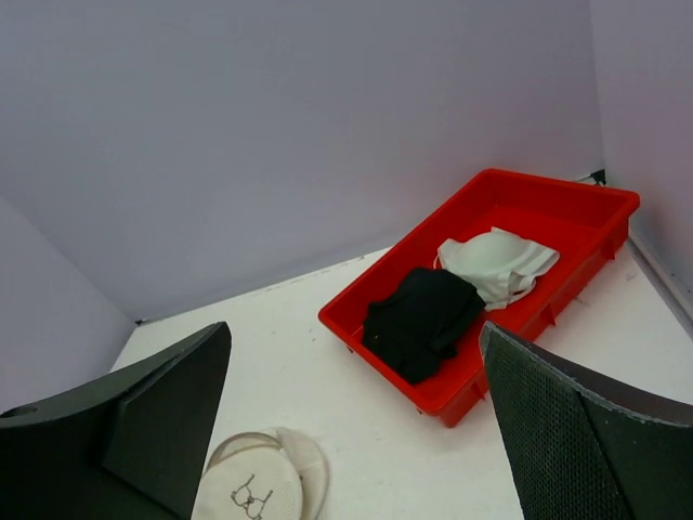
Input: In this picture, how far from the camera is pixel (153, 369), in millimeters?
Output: 96 millimeters
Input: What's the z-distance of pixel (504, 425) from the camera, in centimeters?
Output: 12.3 centimeters
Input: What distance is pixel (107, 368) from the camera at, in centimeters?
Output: 105.3 centimeters
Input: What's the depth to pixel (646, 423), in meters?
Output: 0.061 meters
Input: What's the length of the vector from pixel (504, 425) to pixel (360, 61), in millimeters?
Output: 699 millimeters
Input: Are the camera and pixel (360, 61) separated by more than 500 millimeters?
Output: Yes
